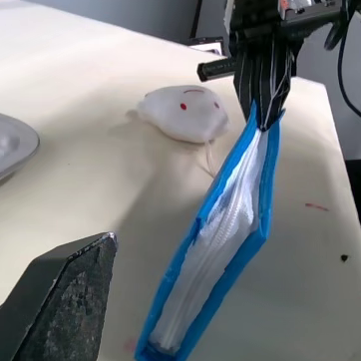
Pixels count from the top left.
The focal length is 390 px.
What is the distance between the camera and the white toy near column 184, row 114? 37.3 cm
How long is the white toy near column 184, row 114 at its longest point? 9.1 cm
